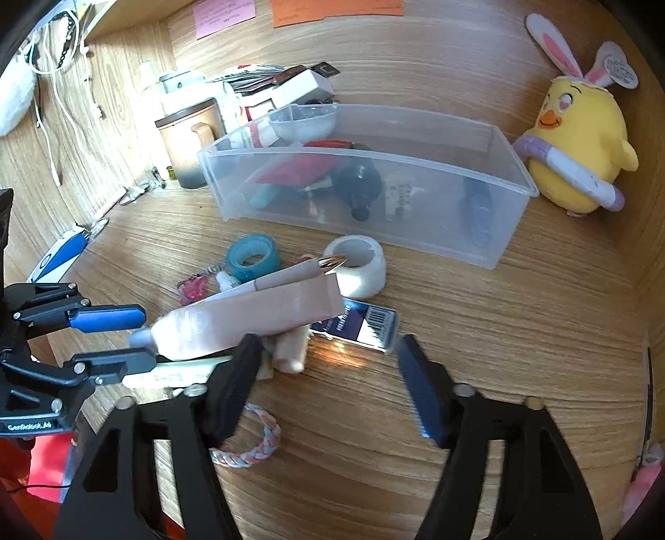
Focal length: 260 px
The distance separating the surface at (x=433, y=401) and the surface at (x=332, y=149) is roughly 15 centimetres.
The distance from the camera to the surface at (x=535, y=224) comes out to 20 centimetres.
The distance from the camera to the surface at (x=333, y=324) comes out to 14 centimetres.
The camera sees the surface at (x=337, y=129) at a depth of 28 centimetres.
